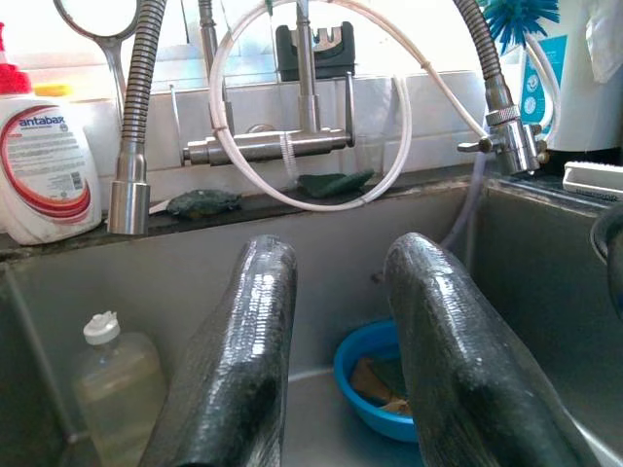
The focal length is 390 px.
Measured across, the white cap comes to 0.030 meters.
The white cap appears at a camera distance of 0.335 meters.
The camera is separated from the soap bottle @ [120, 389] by 0.345 meters.
